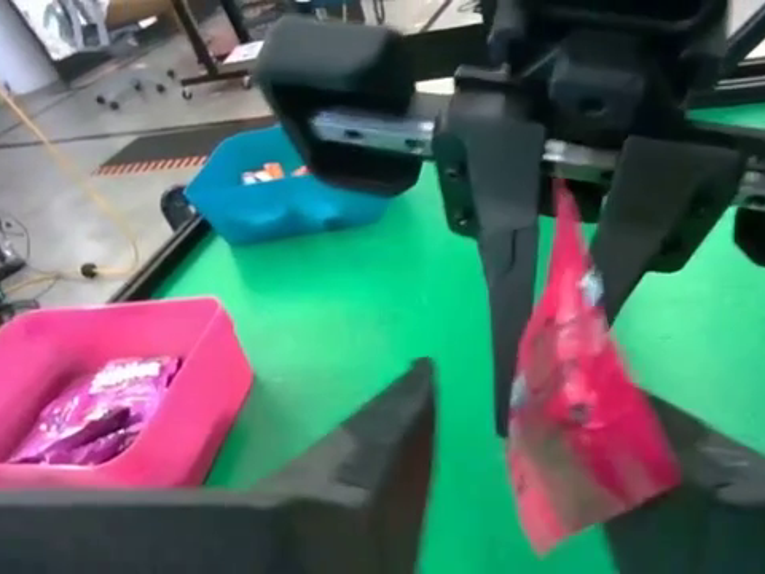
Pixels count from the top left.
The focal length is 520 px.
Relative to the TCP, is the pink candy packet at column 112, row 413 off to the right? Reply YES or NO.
NO
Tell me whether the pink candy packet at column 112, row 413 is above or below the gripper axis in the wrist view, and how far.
12.7cm down
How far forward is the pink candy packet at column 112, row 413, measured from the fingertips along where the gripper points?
18.0cm
